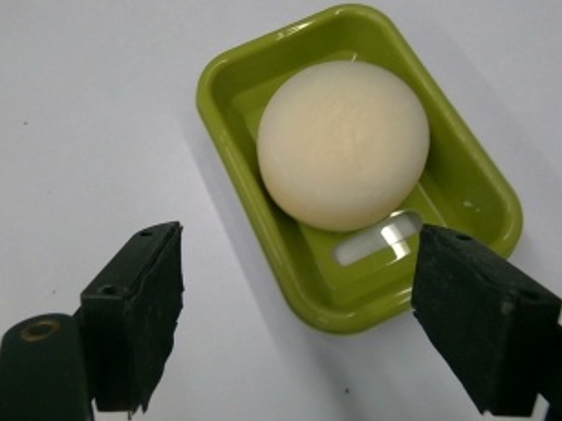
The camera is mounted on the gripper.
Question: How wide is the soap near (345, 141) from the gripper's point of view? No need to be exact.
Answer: Around 7 centimetres.

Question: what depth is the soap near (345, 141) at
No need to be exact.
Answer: Around 15 centimetres.

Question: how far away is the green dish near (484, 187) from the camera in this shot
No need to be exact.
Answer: Around 16 centimetres.

